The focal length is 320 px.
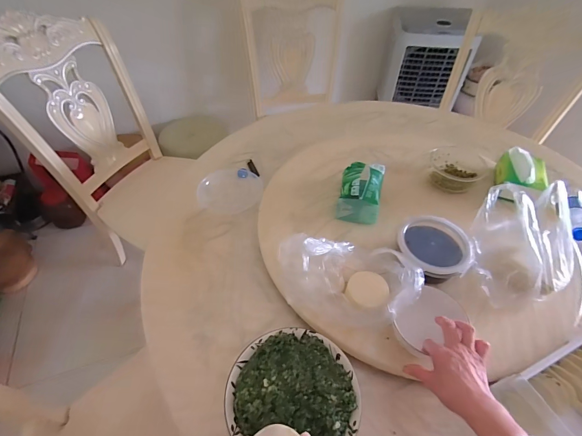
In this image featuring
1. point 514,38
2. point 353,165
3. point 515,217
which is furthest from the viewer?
point 514,38

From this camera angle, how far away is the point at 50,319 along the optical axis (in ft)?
4.65

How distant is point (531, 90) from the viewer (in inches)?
52.82

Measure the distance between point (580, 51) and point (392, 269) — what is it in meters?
1.28

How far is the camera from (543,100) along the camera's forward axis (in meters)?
1.32

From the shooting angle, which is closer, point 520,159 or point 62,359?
point 520,159

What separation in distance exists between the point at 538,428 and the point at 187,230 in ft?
2.37

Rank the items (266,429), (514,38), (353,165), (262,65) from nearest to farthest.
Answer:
1. (266,429)
2. (353,165)
3. (514,38)
4. (262,65)

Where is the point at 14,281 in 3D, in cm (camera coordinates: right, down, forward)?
(-122.5, 28.0, 141.6)

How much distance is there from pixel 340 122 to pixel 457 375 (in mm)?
888

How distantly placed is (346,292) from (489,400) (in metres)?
0.27

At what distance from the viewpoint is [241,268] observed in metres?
0.71

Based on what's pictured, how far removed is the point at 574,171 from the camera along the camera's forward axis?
3.257 ft

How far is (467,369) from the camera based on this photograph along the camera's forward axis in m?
0.44

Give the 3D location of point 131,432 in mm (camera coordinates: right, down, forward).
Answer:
(-396, 534, 795)

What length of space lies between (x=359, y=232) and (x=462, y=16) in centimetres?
173.2

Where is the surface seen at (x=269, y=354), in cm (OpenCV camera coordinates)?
(-3.6, 22.9, 53.6)

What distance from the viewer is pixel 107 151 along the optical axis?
133.3cm

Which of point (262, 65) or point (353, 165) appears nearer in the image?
point (353, 165)

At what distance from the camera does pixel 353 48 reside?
7.261 ft

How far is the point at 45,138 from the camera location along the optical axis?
44.14 inches

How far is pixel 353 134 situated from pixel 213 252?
61.3cm

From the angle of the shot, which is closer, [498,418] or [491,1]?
[498,418]
